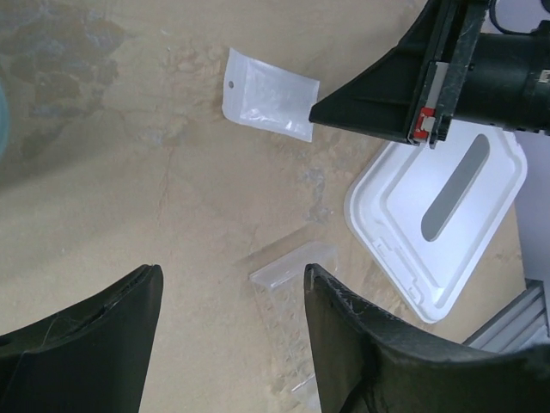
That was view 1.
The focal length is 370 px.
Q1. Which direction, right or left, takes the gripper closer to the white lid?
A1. right

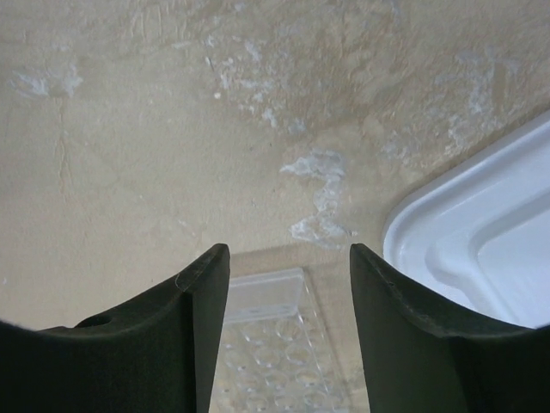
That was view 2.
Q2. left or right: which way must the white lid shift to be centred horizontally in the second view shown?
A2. left

